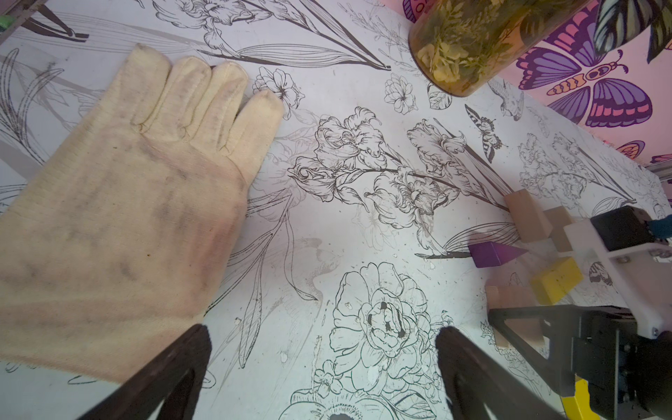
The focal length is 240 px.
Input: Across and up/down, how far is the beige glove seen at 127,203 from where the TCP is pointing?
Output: 144 mm left, 12 mm up
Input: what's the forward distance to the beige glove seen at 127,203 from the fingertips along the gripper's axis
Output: Around 92 mm
